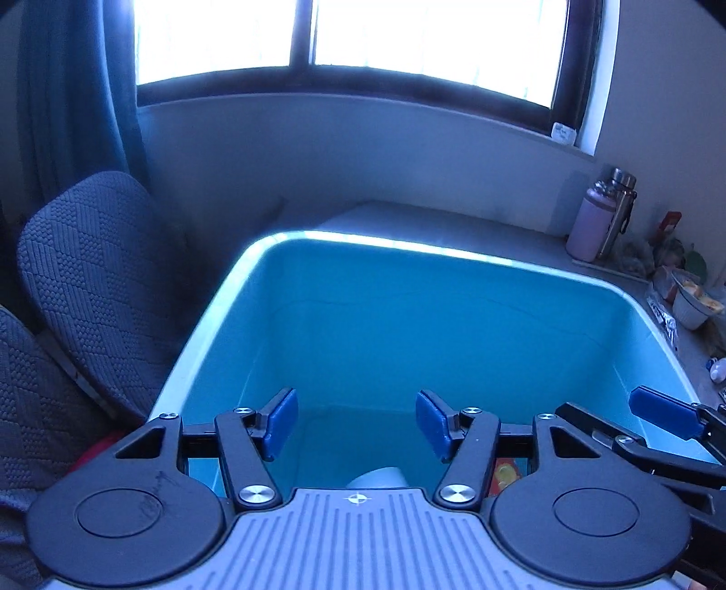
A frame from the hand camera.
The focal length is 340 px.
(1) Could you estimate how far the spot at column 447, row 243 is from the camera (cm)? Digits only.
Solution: 64.9
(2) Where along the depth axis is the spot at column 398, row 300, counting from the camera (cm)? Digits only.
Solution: 25.4
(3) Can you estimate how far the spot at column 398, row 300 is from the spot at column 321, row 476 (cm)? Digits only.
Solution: 15.5
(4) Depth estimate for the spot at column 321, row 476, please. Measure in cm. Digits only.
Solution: 25.6
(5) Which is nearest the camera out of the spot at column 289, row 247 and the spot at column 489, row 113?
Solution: spot at column 289, row 247
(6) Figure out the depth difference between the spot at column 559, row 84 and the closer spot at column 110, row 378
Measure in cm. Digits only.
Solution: 15.4
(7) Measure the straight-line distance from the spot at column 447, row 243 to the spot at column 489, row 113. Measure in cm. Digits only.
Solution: 42.9
